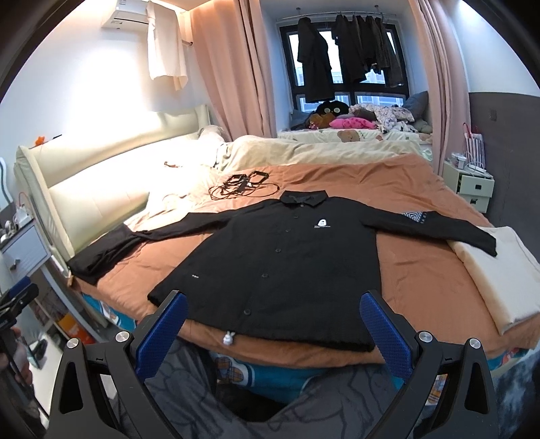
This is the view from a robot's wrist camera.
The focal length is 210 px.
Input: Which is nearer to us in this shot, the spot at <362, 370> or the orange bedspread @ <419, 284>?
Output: spot at <362, 370>
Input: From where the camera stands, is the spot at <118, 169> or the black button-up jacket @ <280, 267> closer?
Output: black button-up jacket @ <280, 267>
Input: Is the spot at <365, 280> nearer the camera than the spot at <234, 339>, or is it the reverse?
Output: spot at <234, 339>
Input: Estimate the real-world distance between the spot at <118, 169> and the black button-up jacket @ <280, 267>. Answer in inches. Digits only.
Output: 46.0
